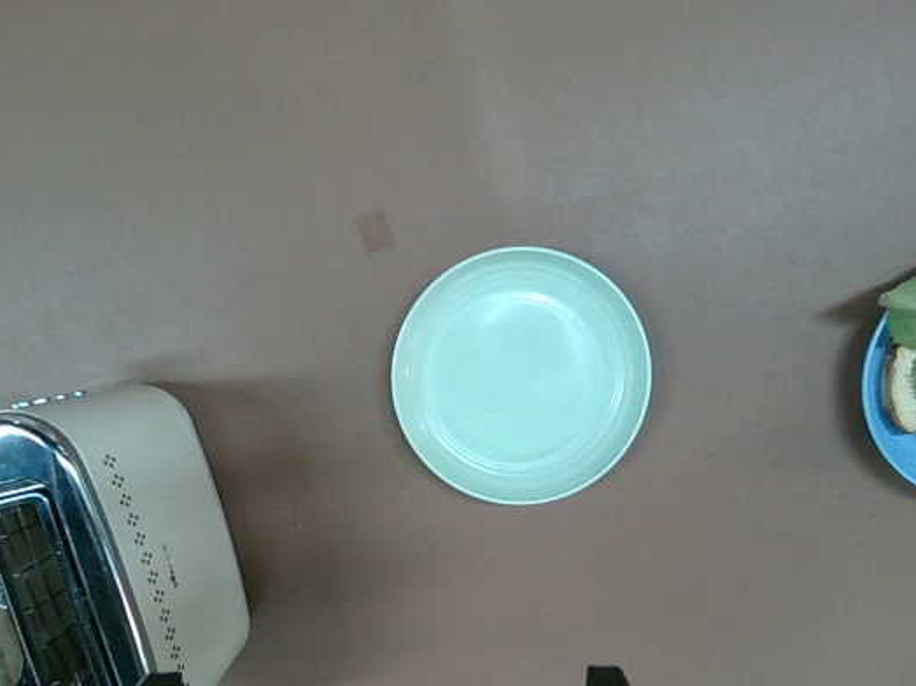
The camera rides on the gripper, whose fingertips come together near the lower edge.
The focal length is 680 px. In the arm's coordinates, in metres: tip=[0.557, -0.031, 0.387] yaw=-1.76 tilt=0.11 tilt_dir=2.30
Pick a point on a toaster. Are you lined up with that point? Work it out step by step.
Toaster: pixel (155, 525)
Going straight down, the gripper lands at: (452, 419)
Offset right in the picture ≈ -0.194 m
Offset up in the picture ≈ -0.050 m
Picture right, in the arm's axes = (cos(yaw), sin(yaw)) = (cos(-1.76), sin(-1.76)) = (-0.188, -0.982)
Picture up, in the arm's axes = (-sin(yaw), cos(yaw)) = (0.982, -0.188)
Move = offset right × picture right + offset up × picture up = -0.194 × (-0.188, -0.982) + (-0.050) × (0.982, -0.188) = (-0.013, 0.200) m
Goal = tip + move = (0.557, -0.031) + (-0.013, 0.200) = (0.544, 0.169) m
Distance to move = √((-0.013)² + 0.200²) = 0.200 m
Lined up (within 0.02 m)? 0.200 ≥ 0.02, so no
